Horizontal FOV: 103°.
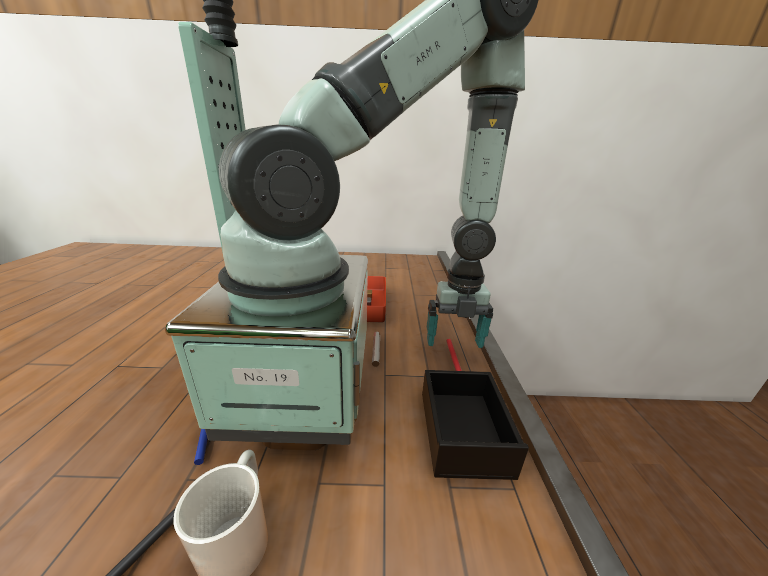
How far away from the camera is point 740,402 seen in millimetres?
1726

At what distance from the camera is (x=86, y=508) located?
379 millimetres

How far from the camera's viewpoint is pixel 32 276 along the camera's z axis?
3.223 feet

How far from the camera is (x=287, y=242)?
1.106 ft

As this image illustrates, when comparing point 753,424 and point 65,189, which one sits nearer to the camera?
point 65,189

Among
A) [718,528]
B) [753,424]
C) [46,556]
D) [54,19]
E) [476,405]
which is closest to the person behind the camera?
[46,556]

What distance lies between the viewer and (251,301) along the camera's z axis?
13.55 inches

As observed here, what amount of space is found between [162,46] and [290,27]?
0.454m

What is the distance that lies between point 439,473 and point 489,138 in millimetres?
493

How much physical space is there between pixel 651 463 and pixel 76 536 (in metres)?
1.918

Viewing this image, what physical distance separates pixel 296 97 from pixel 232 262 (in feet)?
0.641

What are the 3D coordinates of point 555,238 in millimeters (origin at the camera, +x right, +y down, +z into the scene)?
(753, -217, 1336)

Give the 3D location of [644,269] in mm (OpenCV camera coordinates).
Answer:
(1193, -85, 1395)

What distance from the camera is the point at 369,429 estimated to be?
1.640ft

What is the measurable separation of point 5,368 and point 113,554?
531 millimetres

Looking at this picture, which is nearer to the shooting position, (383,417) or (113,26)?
(383,417)

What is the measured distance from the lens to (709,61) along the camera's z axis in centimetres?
106.5

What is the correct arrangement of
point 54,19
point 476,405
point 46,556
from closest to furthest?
point 46,556 → point 476,405 → point 54,19

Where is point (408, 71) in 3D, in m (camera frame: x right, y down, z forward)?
(0.028, -0.247, 0.348)

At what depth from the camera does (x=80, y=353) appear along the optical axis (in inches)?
25.45

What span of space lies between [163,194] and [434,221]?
3.739ft

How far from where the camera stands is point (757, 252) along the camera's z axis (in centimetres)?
135.7

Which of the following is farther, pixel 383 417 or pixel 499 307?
pixel 499 307
